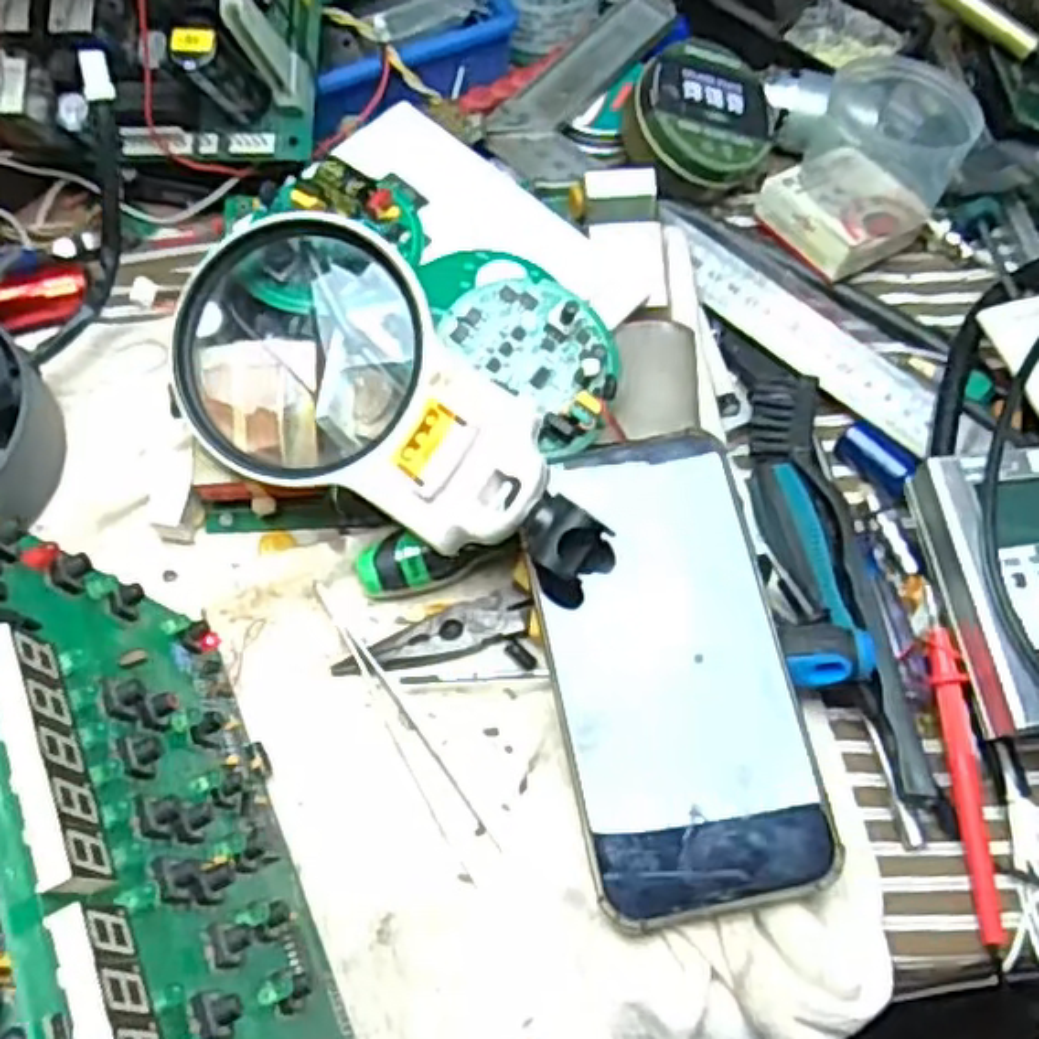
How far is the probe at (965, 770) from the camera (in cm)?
38.5
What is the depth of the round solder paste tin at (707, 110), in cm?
50.4
